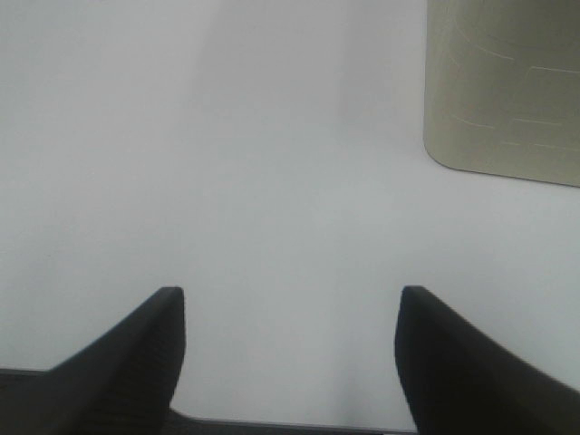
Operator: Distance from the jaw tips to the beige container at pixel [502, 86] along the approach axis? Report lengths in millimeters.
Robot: 228 millimeters
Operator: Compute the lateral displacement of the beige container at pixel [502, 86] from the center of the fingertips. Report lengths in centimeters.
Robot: 15.5 centimeters right
